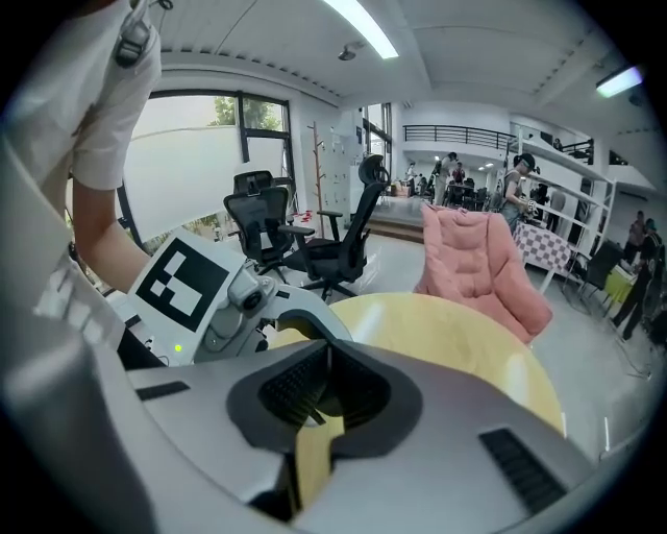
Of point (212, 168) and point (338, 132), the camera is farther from point (338, 132).
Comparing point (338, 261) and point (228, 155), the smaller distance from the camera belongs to point (338, 261).
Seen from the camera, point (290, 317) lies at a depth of 0.14 metres.
